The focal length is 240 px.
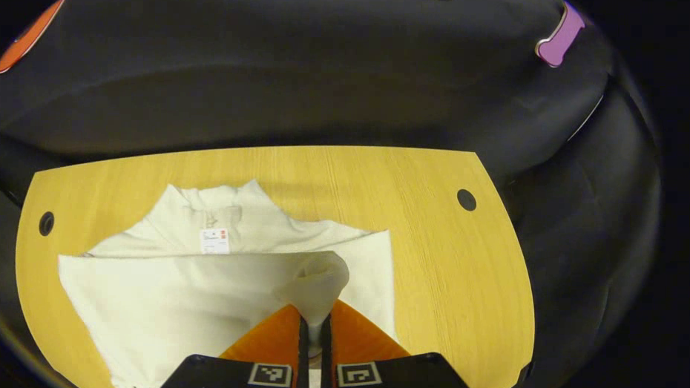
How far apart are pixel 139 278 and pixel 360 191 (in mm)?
386

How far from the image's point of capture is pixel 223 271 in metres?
0.256

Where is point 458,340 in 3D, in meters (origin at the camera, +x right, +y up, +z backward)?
(0.198, -0.269, -0.290)

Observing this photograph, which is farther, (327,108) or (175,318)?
(327,108)

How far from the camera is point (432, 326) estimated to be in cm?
29.7

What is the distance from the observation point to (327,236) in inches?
13.12

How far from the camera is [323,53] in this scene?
27.3 centimetres

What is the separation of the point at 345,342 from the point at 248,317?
20.4 cm

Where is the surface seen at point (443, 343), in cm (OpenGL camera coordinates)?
(16.5, -26.3, -28.3)

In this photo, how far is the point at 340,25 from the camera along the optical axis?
0.234m

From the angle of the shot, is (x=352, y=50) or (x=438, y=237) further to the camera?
(x=438, y=237)

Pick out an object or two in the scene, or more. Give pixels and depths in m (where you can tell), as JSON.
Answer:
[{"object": "wooden table", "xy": [455, 279], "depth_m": 0.353}, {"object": "black cloth wall", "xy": [291, 71], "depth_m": 0.290}, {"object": "small tag", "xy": [214, 240], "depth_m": 0.285}, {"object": "sleeve", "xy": [317, 285]}, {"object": "white garment", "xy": [173, 294], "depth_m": 0.224}]

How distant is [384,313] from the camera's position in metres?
0.285

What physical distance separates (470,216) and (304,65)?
17.31 inches

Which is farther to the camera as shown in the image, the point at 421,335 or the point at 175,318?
the point at 421,335

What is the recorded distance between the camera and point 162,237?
10.47 inches

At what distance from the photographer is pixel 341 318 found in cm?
11.2

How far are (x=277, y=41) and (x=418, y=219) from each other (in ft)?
1.260
